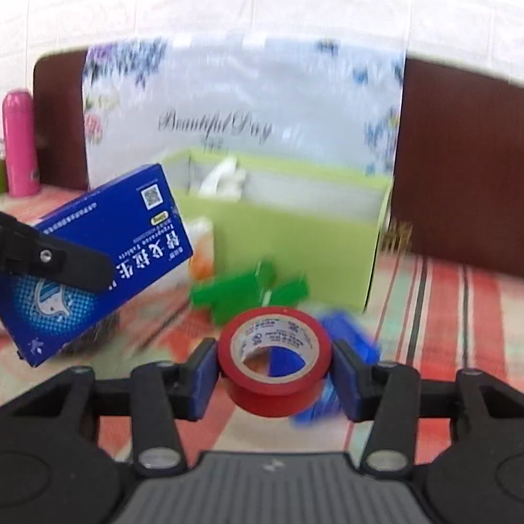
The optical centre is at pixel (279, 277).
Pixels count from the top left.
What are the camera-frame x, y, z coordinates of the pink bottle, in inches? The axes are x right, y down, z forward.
(-17.6, -10.3, 21.1)
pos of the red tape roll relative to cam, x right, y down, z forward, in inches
(-0.2, 1.0, 5.4)
